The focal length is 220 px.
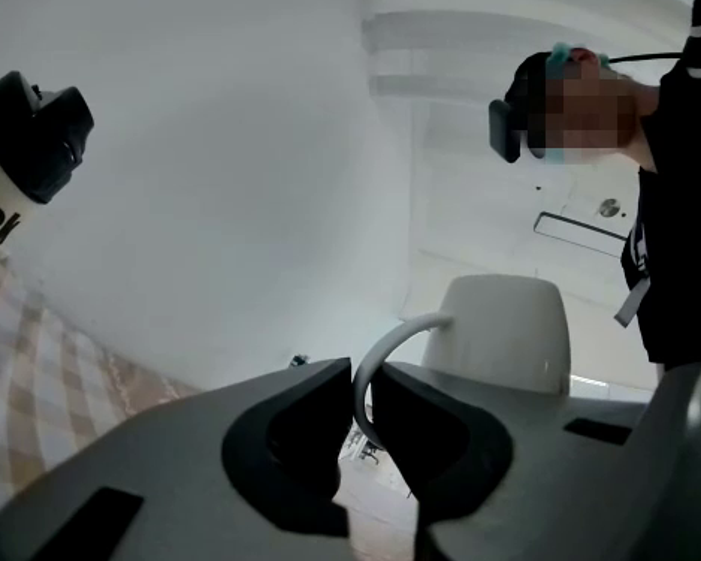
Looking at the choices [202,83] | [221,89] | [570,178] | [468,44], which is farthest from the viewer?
[570,178]

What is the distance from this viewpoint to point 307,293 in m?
0.886

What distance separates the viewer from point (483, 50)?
437 millimetres

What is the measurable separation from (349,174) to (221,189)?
567 millimetres

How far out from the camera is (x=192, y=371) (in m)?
0.506

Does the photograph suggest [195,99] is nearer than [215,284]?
Yes

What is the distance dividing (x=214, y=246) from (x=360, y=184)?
2.371 feet

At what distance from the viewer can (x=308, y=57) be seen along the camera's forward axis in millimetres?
426

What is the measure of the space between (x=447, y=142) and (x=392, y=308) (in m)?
1.948

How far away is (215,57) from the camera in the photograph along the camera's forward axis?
264 mm

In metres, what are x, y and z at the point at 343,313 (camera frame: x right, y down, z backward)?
(-0.043, 0.190, -1.305)

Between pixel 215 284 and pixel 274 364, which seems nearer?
pixel 215 284

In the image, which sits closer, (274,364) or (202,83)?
(202,83)

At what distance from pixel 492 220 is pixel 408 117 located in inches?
70.19

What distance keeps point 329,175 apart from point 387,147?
587mm

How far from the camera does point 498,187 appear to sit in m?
1.989

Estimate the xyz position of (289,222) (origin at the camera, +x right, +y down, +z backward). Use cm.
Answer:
(-18.6, -17.2, -65.1)

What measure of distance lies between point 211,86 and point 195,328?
0.518 m

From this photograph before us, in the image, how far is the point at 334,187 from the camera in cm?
79.6

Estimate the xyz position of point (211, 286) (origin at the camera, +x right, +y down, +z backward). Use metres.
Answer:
(-0.324, 0.022, -0.490)

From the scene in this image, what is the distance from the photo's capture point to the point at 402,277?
269.6 cm

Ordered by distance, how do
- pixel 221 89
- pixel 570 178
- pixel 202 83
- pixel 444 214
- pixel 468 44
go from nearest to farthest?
pixel 202 83
pixel 221 89
pixel 468 44
pixel 570 178
pixel 444 214

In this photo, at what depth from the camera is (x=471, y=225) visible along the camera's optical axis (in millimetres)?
2549
